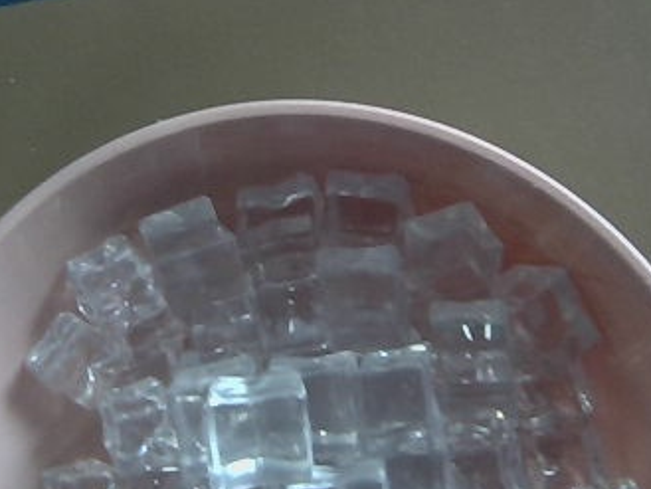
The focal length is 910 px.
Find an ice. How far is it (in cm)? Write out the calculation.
Pixel: (256, 412)
Endpoints: (251, 377), (262, 484)
Span in pixels = √((262 - 251)² + (484 - 377)²) = 108 px
True span ≈ 2.8 cm
Distance from the camera = focal length · true span / span in pixels = 910 · 2.8 / 108 = 23.6 cm
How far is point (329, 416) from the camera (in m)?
0.25
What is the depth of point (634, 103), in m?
0.29
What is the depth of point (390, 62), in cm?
30.1
